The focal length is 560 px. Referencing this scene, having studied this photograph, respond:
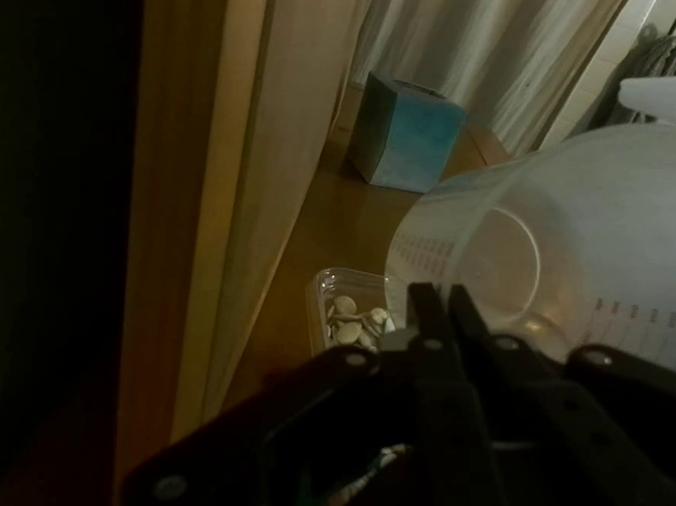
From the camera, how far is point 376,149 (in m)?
0.78

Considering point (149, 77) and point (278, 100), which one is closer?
point (149, 77)

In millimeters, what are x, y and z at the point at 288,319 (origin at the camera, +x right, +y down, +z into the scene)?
(-40, 54, 452)

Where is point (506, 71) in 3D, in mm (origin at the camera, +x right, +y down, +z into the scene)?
(637, -688, 2103)

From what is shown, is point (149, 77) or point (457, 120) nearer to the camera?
point (149, 77)

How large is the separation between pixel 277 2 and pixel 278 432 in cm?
13.8

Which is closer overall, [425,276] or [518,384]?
[518,384]

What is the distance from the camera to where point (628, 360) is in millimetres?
120

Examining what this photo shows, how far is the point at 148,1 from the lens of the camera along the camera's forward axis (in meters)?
0.14

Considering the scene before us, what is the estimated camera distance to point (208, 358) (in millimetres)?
240

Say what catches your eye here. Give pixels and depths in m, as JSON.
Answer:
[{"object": "translucent plastic jar", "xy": [609, 224], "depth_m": 0.216}]

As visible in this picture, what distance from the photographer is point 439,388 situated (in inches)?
4.08

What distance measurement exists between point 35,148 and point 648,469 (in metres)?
0.26

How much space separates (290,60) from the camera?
0.775 ft

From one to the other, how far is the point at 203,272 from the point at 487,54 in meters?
2.08

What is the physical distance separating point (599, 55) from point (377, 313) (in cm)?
230.0

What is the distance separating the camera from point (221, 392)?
0.32 metres

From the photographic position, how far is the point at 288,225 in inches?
20.30
